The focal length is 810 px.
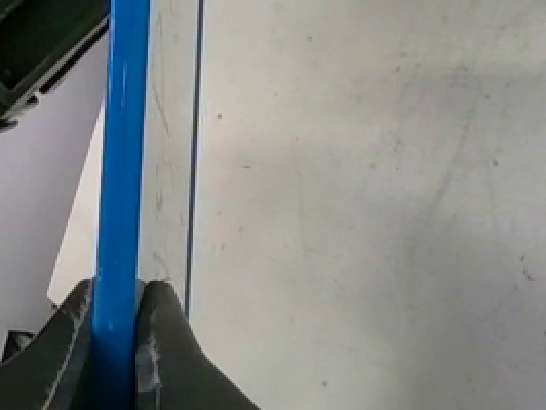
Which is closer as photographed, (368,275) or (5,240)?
(368,275)

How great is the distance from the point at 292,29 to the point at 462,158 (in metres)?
0.20

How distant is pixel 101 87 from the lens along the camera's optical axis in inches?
33.89

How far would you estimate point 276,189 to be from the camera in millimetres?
518

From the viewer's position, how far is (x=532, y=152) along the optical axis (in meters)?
0.37

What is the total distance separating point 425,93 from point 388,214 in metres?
0.07

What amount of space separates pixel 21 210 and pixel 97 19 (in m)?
0.60

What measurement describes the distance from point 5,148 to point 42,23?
581 millimetres

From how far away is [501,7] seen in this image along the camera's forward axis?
0.40 meters

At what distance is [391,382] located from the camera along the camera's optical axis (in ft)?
1.31

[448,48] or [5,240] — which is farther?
[5,240]

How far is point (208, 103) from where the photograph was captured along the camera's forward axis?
0.62 metres

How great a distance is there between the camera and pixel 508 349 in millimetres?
351

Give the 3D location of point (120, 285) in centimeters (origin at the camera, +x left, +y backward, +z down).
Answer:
(2.1, -11.1, 1.1)

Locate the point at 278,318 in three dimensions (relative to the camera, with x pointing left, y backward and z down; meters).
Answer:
(-0.002, -0.483, 0.068)

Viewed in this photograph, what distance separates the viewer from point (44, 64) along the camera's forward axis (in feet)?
0.86

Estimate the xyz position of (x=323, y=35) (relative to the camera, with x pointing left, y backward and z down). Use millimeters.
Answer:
(-30, -518, -107)

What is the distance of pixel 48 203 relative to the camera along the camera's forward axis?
0.85 meters

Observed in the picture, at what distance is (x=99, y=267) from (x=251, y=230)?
422 millimetres

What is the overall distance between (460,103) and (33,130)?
1.781ft

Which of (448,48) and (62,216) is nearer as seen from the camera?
(448,48)
